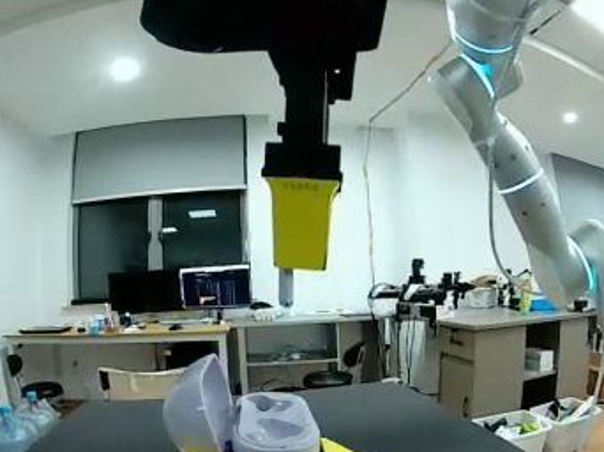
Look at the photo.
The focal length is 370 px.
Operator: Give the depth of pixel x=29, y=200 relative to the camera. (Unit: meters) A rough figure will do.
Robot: The camera is 2.45 m from pixel x=29, y=200.
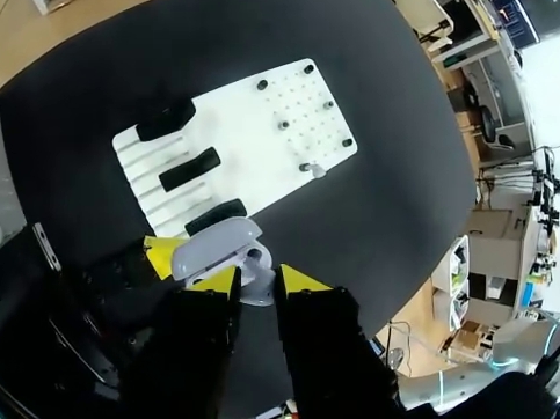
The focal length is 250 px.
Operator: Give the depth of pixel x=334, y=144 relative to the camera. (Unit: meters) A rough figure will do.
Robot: The camera is 0.33 m from pixel x=334, y=144.
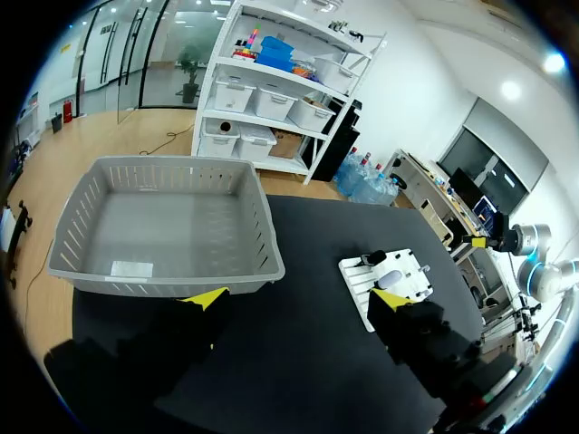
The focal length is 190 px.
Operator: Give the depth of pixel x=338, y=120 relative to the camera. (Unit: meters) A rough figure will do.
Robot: The camera is 1.48 m from pixel x=338, y=120.
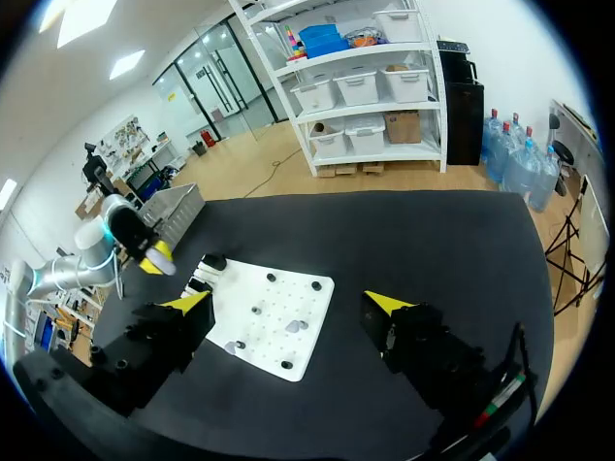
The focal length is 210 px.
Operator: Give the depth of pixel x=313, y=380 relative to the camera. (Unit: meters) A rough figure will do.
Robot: The camera is 0.21 m from pixel x=313, y=380.
